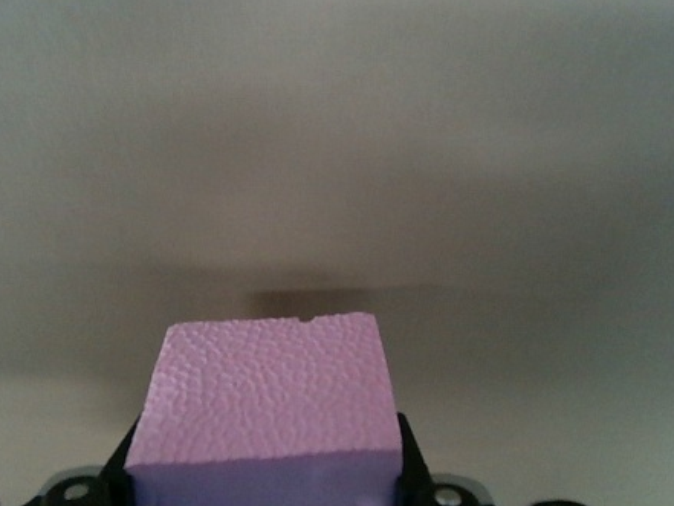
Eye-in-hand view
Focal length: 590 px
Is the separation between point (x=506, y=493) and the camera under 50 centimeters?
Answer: yes
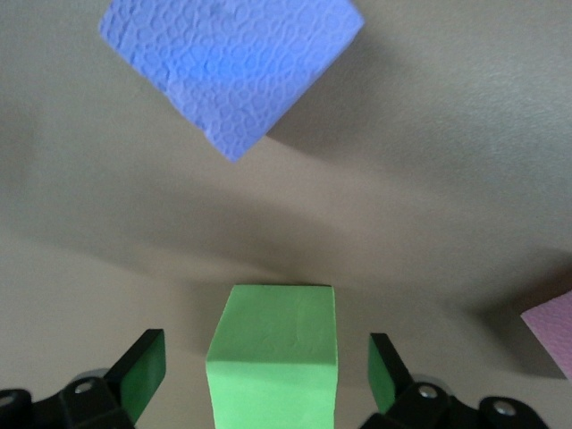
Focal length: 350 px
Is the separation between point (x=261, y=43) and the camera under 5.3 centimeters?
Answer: no
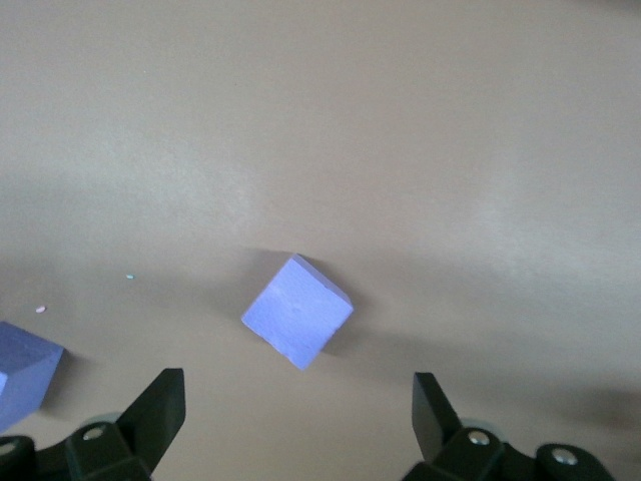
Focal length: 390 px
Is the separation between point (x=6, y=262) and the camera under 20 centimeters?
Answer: no
